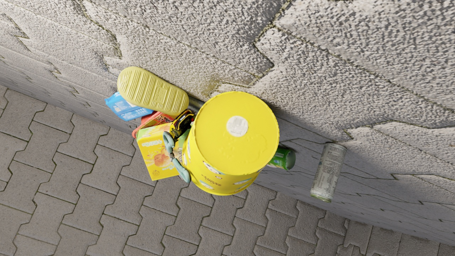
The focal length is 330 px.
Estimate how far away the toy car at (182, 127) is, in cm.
86.5
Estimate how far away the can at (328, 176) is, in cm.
84.3
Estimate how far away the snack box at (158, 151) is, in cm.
100.6
